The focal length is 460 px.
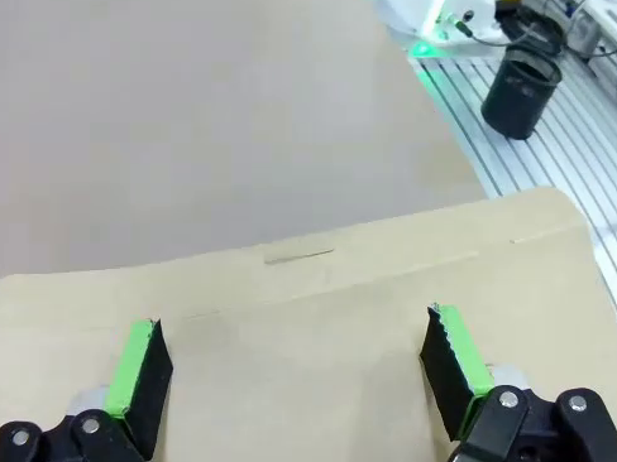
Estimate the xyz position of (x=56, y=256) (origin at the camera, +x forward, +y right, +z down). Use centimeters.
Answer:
(24.3, -14.9, 1.7)

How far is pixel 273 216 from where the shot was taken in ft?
0.91

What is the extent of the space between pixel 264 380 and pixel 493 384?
0.07m

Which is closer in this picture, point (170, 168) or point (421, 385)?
point (421, 385)

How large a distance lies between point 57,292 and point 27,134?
0.684 ft

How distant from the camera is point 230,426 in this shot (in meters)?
0.13

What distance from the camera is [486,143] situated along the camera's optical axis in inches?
21.67

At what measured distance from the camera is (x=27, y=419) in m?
0.12

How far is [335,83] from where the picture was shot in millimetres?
358

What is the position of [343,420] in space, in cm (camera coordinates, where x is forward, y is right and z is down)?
(13.3, 1.1, 5.8)

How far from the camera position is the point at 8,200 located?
0.26 meters

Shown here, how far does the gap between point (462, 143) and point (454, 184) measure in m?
0.26

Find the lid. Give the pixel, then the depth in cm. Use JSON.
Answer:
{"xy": [310, 266], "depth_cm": 16.6}

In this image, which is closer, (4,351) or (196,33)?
(4,351)

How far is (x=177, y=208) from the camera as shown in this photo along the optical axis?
0.896ft

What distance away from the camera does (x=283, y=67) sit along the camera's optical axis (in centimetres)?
36.3

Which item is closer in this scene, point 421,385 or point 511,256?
point 421,385

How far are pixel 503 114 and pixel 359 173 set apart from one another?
342 millimetres
